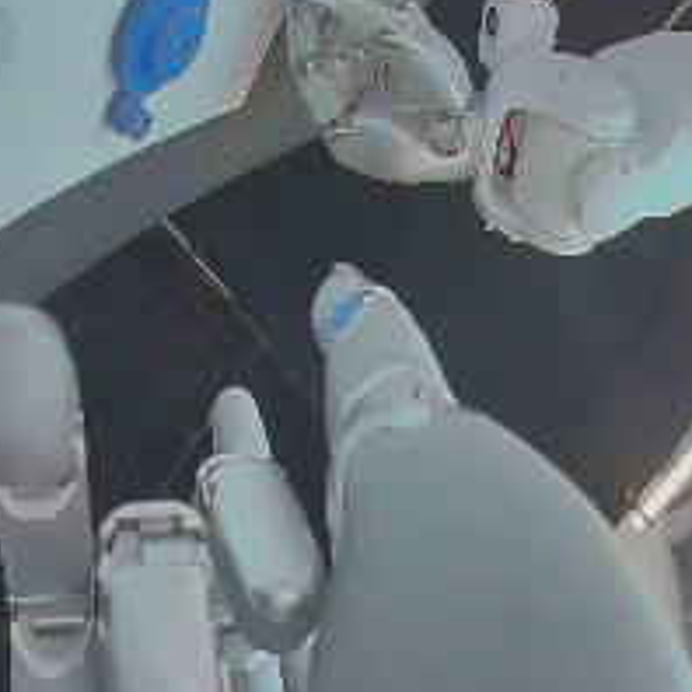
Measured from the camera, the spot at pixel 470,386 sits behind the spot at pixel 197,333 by 14.7 cm.
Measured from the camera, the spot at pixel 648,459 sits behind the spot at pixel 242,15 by 74.9 cm.
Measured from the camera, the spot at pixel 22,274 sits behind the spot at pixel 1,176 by 6.5 cm.
